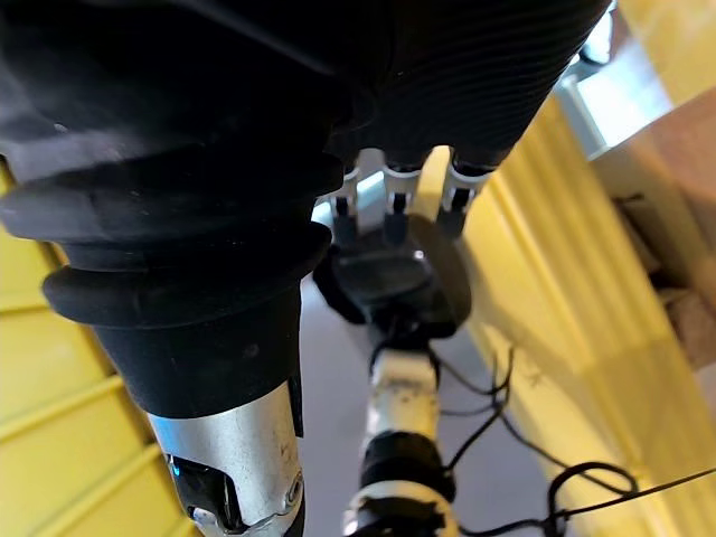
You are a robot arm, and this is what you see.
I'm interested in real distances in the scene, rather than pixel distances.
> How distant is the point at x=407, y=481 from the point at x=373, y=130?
approximately 275 millimetres
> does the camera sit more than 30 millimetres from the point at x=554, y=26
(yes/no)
yes
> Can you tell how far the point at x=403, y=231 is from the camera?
approximately 193 millimetres
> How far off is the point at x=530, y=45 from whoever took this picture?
approximately 64 millimetres
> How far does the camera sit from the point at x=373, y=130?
approximately 92 millimetres
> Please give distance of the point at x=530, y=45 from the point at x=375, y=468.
approximately 306 millimetres
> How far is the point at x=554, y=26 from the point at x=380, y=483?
approximately 302 millimetres
